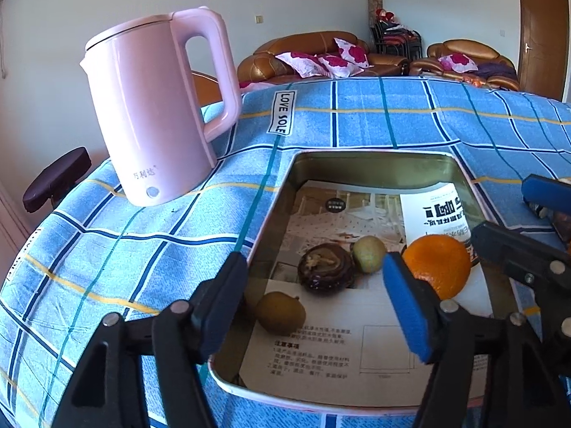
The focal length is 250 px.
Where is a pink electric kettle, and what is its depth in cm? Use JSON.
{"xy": [155, 107], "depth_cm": 22.4}
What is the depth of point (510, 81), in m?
2.241
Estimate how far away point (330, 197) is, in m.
0.239
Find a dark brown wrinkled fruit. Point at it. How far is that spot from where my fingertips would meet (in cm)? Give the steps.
Where the fingertips would meet: pixel (313, 257), depth ≈ 13.1 cm
Dark brown wrinkled fruit: pixel (325, 266), depth ≈ 15.3 cm
Ahead = object depth - fingertip depth = 15.3 - 13.1 = 2.2 cm
Right of the fingertips ≈ 0.8 cm
Down from the fingertips ≈ 1.2 cm
Straight-line distance = sqrt(ahead^2 + right^2 + down^2) = sqrt(2.2^2 + 0.8^2 + 1.2^2) = 2.6 cm
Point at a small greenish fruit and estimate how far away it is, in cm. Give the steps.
Location: (368, 254)
Opposite edges: (362, 236), (378, 271)
Span in pixels = sqrt((378 - 362)^2 + (271 - 236)^2) = 38 px
Actual span ≈ 2.6 cm
Distance from the camera = focal length * actual span / span in pixels = 250 * 2.6 / 38 = 17.1 cm
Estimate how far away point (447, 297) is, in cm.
12.8
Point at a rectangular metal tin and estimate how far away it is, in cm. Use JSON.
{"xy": [375, 156], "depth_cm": 22.2}
